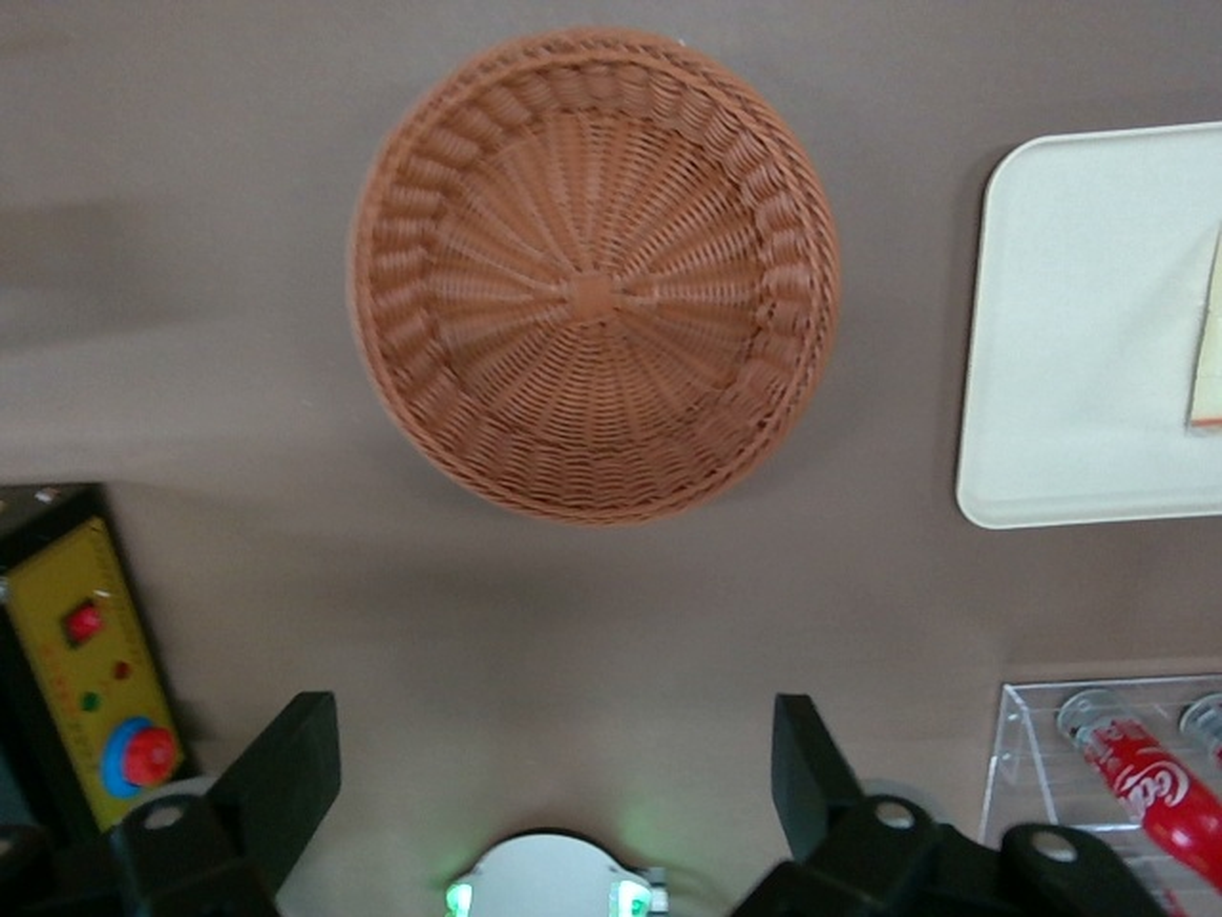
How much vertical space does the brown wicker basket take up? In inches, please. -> ~2.3 in.
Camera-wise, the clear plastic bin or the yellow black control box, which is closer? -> The yellow black control box.
